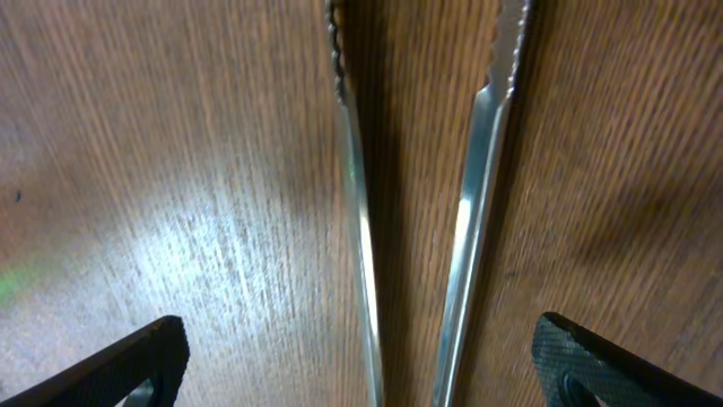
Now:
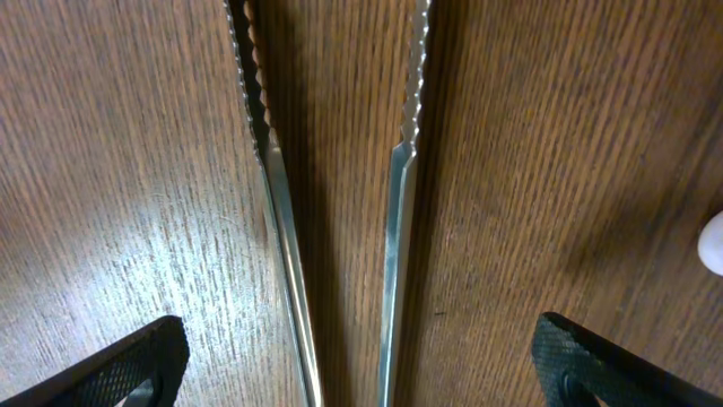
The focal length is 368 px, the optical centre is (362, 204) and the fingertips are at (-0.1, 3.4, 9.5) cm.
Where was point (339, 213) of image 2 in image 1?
[412, 164]
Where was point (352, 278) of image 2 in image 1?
[421, 235]
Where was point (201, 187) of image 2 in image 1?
[269, 137]
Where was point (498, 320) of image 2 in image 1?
[574, 282]
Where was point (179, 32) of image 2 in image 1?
out of view
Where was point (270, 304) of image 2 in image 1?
[333, 261]
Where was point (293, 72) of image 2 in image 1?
[373, 9]
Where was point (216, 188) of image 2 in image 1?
[284, 138]
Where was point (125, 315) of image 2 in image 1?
[188, 270]
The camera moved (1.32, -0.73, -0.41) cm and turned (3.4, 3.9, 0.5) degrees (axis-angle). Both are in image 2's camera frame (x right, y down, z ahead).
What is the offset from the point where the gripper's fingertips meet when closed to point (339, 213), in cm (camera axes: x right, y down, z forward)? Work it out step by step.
Same point in image 1: (412, 164)
Lens distortion: small
With the camera's turn undone = (412, 164) rotated by (-3.4, -3.9, -0.5) degrees = (386, 186)
Parallax in x = 386 − 339 = 47 px
Pixels from centre = 386 − 362 = 24 px
Depth = (focal length × move right − pixels from centre × move ahead) / parallax = (368 × 1.32 − 24 × (-0.41)) / 47 = (485.76 − (-9.84)) / 47 = 495.6 / 47 = 10.5 cm
Right of the camera = (x − centre x) × depth / focal length = (339 − 362) × 10.5 / 368 = -0.7 cm
Down from the camera = (y − centre y) × depth / focal length = (213 − 204) × 10.5 / 368 = 0.3 cm
Offset = (right, down, depth) − fingertips = (-0.7, 0.3, 10.5) − (-0.1, 3.4, 9.5) = (-0.6, -3.1, 1.0) cm
Between the fingers? no
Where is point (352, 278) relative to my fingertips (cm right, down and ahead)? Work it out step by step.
Same point in image 1: (421, 235)
Lens distortion: small
With the camera's turn undone = (421, 235) rotated by (-3.4, -3.9, -0.5) degrees = (396, 256)
Parallax in x = 396 − 352 = 44 px
Pixels from centre = 396 − 362 = 34 px
Depth = (focal length × move right − pixels from centre × move ahead) / parallax = (368 × 1.32 − 34 × (-0.41)) / 44 = (485.76 − (-13.94)) / 44 = 499.7 / 44 = 11.4 cm
Right of the camera = (x − centre x) × depth / focal length = (352 − 362) × 11.4 / 368 = -0.3 cm
Down from the camera = (y − centre y) × depth / focal length = (278 − 204) × 11.4 / 368 = 2.3 cm
Offset = (right, down, depth) − fingertips = (-0.3, 2.3, 11.4) − (-0.1, 3.4, 9.5) = (-0.2, -1.1, 1.9) cm
Between the fingers? no
